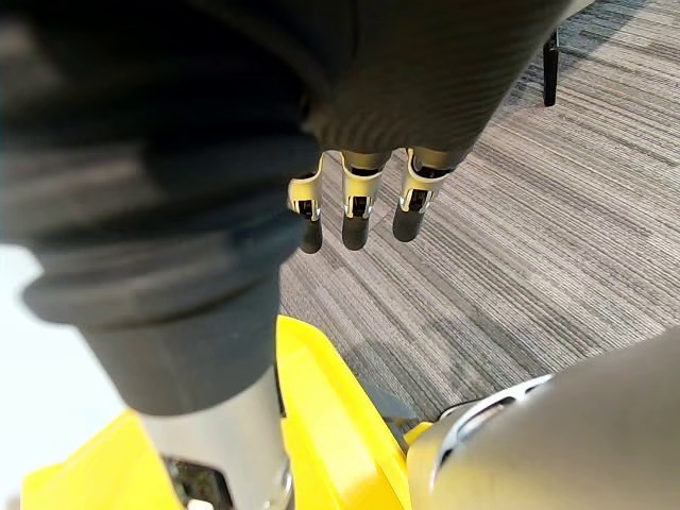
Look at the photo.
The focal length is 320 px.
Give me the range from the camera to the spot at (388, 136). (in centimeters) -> approx. 7.7 centimeters
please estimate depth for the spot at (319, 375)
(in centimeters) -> approx. 22.5 centimeters
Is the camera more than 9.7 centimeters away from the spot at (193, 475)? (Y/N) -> N
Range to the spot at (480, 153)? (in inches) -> approx. 26.1 inches
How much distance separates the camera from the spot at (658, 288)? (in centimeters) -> approx. 45.8 centimeters
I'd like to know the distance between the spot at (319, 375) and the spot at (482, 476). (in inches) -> approx. 5.5 inches
